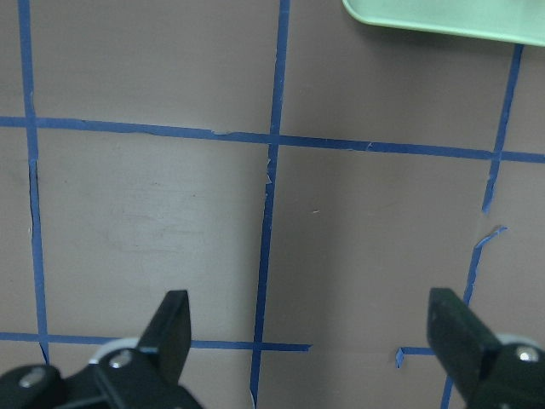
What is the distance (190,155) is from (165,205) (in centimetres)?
5.9

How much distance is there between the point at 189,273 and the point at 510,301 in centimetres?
37.4

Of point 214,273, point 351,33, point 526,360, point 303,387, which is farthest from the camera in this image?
point 303,387

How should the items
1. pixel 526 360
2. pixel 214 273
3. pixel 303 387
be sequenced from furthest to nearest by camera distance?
pixel 303 387, pixel 214 273, pixel 526 360

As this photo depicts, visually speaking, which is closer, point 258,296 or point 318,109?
point 318,109

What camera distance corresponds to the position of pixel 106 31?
1.230 feet

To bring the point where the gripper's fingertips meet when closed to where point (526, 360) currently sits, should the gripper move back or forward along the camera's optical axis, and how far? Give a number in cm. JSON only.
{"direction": "back", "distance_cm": 6.4}

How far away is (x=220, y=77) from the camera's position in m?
0.39

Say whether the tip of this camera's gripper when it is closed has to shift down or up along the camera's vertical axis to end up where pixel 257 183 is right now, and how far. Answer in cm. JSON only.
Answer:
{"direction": "up", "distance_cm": 5.9}

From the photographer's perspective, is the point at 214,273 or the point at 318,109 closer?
the point at 318,109

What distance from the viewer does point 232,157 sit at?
40.8 centimetres

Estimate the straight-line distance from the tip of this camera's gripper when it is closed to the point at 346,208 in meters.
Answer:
0.28

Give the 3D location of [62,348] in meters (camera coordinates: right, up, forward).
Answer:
(-0.244, -0.164, 0.448)

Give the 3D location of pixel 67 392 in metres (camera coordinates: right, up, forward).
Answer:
(-0.051, -0.046, 0.096)

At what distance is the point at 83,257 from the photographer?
423 millimetres

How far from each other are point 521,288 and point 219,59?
424 millimetres

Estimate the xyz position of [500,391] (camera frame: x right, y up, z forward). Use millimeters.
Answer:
(44, -38, 79)

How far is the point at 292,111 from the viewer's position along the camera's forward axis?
402 mm

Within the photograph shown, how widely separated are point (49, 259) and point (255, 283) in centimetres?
22.1

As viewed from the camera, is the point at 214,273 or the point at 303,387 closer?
the point at 214,273

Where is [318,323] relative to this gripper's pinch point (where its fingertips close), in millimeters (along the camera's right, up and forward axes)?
(33, -100, 300)

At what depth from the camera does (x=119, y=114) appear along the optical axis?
393 mm

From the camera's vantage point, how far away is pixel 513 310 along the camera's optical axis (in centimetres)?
47.1

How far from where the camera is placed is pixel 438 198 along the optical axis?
433 mm

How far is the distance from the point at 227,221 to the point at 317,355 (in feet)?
0.64

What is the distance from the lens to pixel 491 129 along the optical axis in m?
0.42

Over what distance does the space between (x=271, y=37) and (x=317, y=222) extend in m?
0.19
